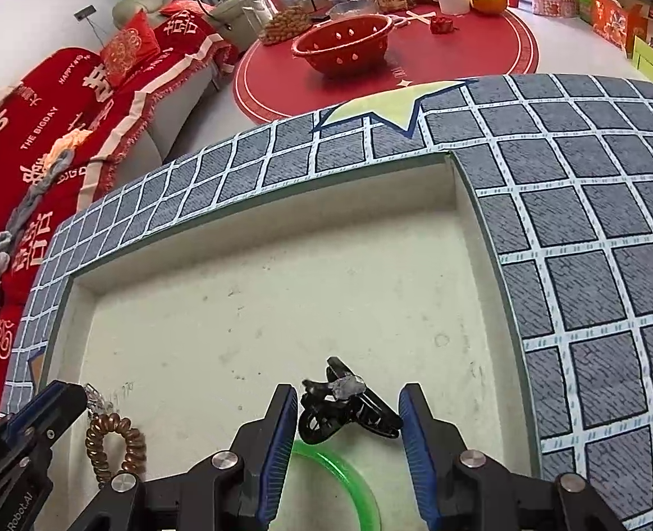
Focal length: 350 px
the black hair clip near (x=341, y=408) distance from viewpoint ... 11 centimetres.
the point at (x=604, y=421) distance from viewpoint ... 9 centimetres.
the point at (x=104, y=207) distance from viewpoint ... 34 centimetres.
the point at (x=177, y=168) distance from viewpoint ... 31 centimetres.
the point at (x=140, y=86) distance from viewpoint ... 120 centimetres.
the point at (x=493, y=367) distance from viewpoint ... 12 centimetres.
